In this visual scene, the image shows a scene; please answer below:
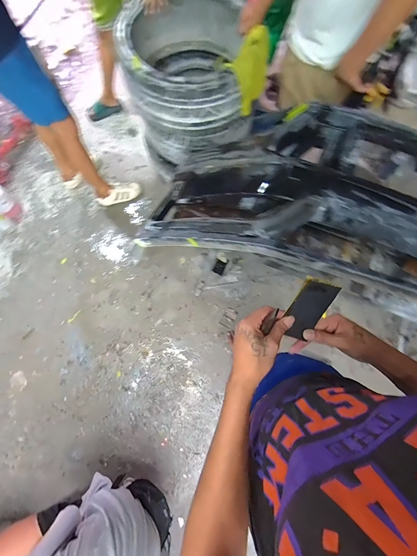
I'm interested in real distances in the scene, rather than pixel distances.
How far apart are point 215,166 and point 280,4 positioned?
7.121 ft

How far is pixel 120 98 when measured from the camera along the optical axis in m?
1.74

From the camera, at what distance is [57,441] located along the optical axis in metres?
1.30

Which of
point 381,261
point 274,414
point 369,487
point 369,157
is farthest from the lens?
point 369,157

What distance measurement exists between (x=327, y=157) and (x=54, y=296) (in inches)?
60.70

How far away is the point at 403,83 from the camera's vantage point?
137.7 centimetres

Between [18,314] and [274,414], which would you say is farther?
[18,314]

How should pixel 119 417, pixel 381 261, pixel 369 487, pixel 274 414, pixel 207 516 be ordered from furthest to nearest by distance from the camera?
1. pixel 119 417
2. pixel 381 261
3. pixel 274 414
4. pixel 207 516
5. pixel 369 487

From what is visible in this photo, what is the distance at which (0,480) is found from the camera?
48.18 inches

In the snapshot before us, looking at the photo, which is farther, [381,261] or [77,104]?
[77,104]

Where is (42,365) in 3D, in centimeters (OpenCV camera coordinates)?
(-94.3, 49.6, 137.9)

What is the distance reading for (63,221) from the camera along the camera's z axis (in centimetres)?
158.4

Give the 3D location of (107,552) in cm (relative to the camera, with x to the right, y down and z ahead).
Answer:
(-29.8, 80.9, 71.3)

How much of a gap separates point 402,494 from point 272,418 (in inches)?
7.31

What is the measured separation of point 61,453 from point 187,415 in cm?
68.2

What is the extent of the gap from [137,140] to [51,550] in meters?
2.17

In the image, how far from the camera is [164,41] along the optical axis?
3.990 ft

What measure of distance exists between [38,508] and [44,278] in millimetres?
1173

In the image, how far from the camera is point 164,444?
1291mm

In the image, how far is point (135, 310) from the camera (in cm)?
145.3

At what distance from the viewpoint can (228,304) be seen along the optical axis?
1.46 meters

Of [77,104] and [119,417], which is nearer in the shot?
[119,417]

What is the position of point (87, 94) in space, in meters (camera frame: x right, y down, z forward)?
(-0.894, -1.350, 1.785)
